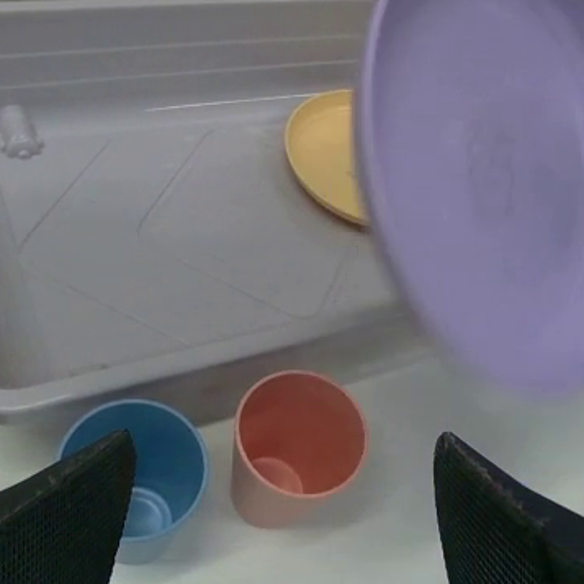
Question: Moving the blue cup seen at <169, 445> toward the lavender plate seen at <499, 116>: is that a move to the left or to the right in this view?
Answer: right

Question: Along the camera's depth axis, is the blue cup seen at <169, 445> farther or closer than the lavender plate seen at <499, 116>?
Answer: farther

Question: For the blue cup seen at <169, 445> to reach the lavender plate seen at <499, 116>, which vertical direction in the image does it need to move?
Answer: up

